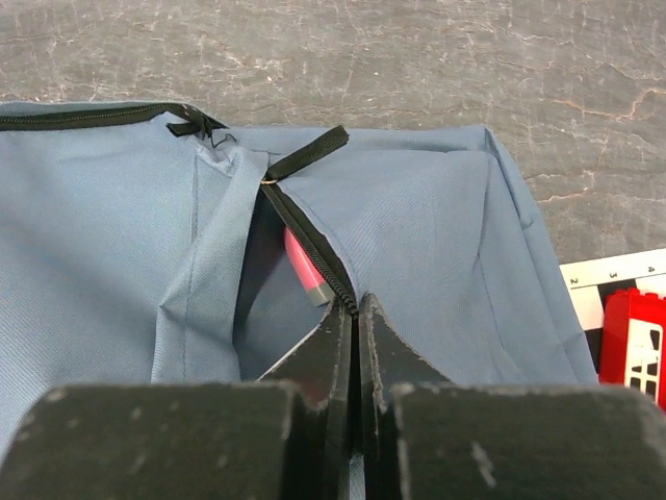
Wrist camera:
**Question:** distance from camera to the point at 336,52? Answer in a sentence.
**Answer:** The point at 336,52 is at a depth of 41.6 cm.

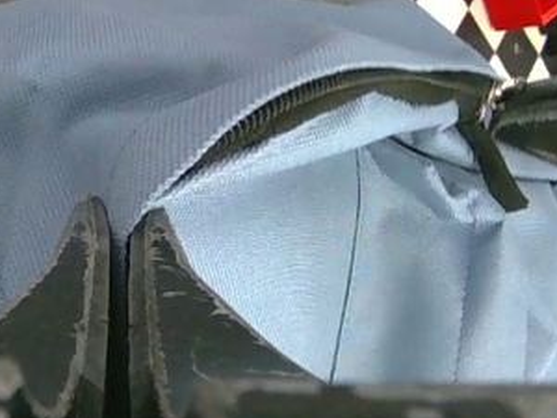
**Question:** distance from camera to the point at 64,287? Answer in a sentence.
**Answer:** The point at 64,287 is at a depth of 9.9 cm.

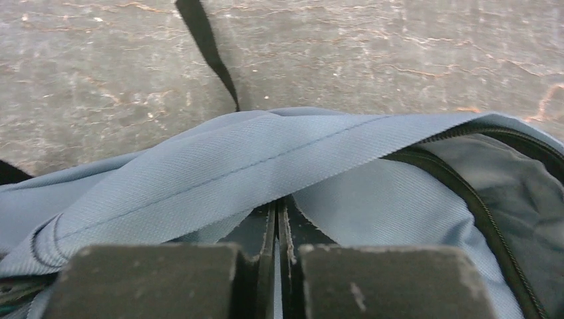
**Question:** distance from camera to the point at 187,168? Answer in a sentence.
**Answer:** The point at 187,168 is at a depth of 10.8 cm.

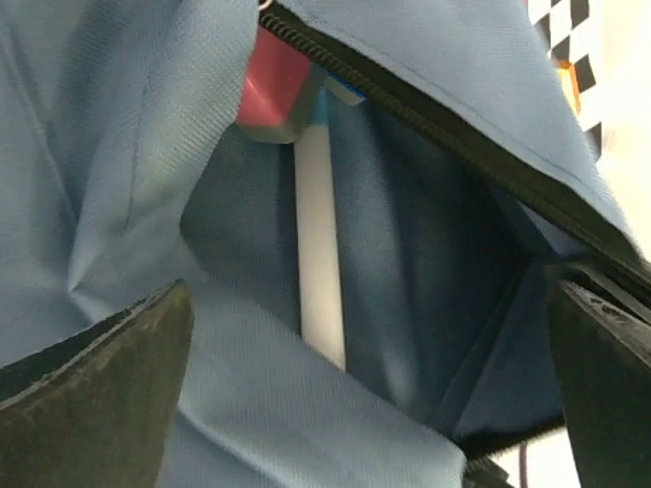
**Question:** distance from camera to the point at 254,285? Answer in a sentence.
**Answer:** The point at 254,285 is at a depth of 19.9 cm.

